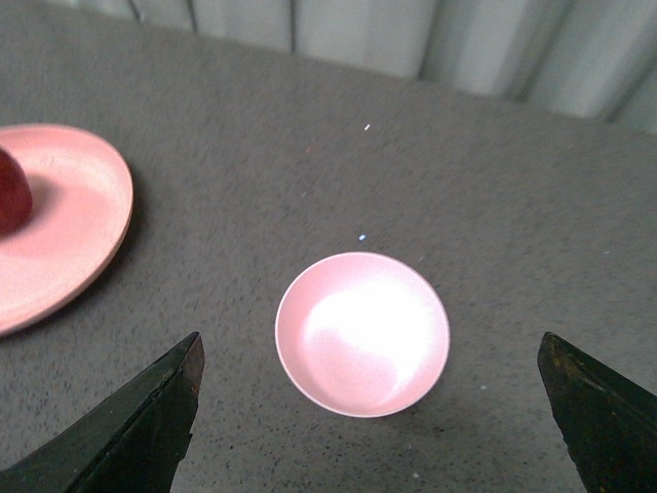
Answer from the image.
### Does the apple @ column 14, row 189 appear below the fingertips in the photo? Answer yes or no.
no

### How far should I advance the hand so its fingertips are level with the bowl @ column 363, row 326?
0.18m

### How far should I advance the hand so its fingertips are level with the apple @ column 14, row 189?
0.25m

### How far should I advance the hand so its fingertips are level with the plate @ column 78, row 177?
0.31m

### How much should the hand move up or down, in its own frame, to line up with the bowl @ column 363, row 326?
0.15m down

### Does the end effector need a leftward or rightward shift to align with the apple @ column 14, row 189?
left

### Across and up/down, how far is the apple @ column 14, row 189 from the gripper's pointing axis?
0.28m to the left; 0.06m down

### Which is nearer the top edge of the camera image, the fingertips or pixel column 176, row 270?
pixel column 176, row 270

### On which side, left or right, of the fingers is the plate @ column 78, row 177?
left

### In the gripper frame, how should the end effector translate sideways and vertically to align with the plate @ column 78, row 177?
0.26m to the left; 0.07m down

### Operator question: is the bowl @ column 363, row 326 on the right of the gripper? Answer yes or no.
yes

